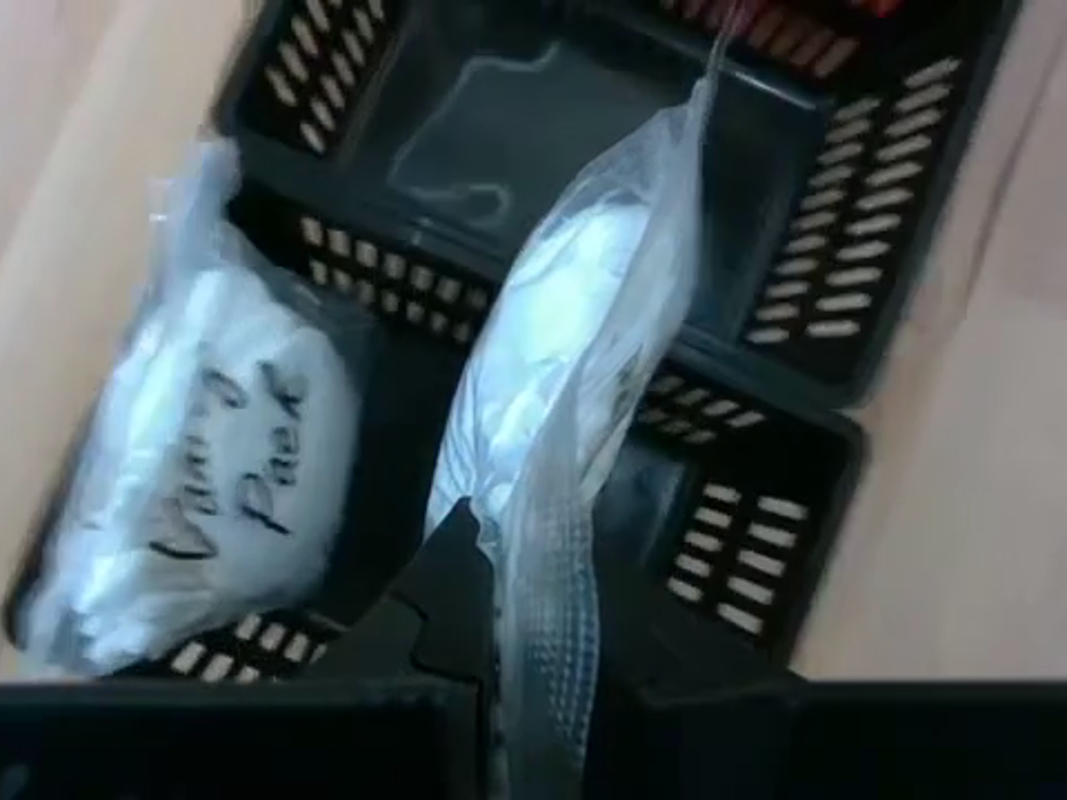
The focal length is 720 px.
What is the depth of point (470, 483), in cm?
10.2
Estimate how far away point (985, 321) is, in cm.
21.1
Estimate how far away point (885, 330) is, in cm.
15.6
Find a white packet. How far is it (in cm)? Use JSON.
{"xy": [203, 507], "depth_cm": 13.4}
